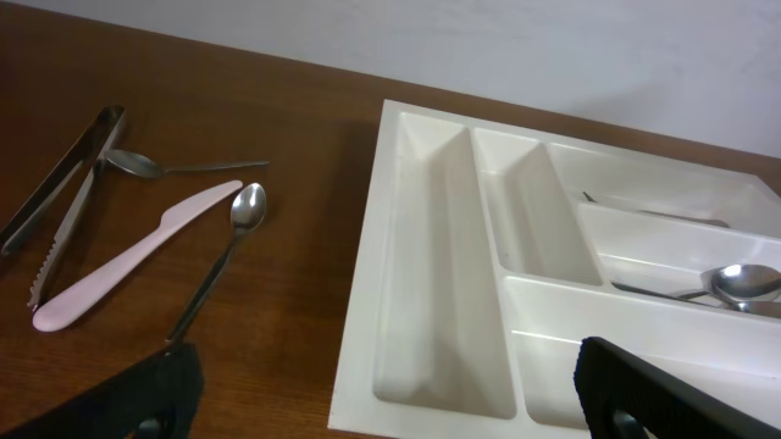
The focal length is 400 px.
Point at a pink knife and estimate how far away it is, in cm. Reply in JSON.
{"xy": [75, 300], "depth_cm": 23.4}
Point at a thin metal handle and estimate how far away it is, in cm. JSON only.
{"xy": [201, 294], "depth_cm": 26.1}
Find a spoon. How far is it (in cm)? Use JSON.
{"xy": [248, 209], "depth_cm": 30.7}
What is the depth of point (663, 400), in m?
0.067
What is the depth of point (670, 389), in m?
0.067
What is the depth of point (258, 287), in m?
0.274
